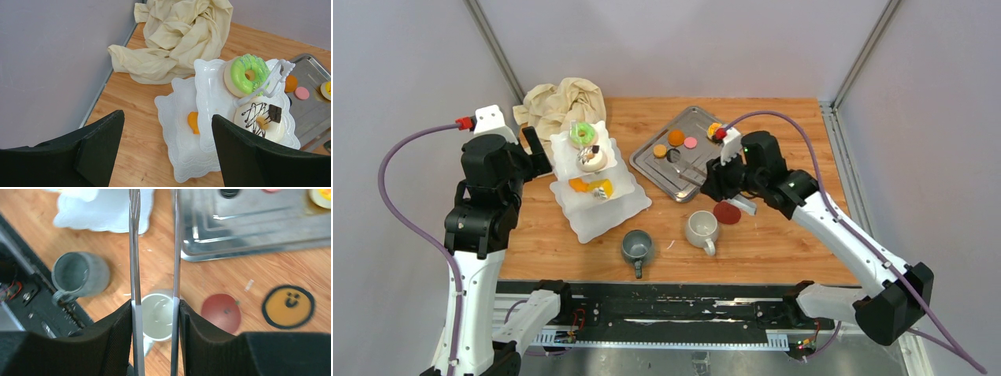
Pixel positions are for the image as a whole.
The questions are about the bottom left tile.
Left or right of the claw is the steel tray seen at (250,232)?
right
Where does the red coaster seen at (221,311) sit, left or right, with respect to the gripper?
right
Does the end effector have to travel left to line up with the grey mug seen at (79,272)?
yes
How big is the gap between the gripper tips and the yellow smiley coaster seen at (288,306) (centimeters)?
29.1cm
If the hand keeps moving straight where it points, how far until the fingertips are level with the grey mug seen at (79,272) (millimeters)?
183mm
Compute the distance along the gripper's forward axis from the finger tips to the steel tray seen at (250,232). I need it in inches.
8.4in
